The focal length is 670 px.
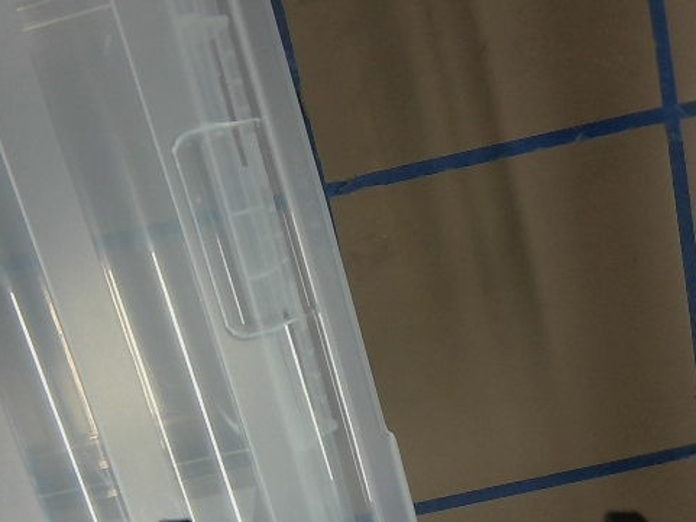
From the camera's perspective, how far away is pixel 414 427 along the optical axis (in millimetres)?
480

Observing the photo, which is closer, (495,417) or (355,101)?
(355,101)

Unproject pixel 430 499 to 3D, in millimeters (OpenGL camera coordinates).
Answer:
(61, -176, -490)

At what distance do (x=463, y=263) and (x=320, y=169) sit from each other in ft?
0.38

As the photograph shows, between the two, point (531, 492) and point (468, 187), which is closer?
point (468, 187)

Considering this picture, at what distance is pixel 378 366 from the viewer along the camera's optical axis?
474mm

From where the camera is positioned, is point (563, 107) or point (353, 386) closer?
point (353, 386)

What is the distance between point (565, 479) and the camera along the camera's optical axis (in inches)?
19.27

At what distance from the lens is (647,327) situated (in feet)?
1.55

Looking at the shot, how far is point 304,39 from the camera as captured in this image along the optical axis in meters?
0.44

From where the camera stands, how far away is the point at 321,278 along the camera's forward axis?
0.889 feet

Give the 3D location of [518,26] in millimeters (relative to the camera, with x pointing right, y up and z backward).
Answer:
(110, 150, -439)

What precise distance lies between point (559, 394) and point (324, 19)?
0.30m

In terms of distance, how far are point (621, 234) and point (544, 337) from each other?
87 millimetres

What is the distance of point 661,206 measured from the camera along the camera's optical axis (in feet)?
1.50

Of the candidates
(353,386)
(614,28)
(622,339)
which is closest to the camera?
(353,386)

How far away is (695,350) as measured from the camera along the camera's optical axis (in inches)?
18.70

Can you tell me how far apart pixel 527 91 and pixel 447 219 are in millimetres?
97

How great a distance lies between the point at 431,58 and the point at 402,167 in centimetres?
7.1

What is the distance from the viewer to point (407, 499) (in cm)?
27.4

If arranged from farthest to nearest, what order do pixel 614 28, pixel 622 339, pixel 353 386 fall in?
pixel 622 339 → pixel 614 28 → pixel 353 386

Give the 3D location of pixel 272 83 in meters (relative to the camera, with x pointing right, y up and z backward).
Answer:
(-0.030, 0.070, -0.267)

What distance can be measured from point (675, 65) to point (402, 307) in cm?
23.8
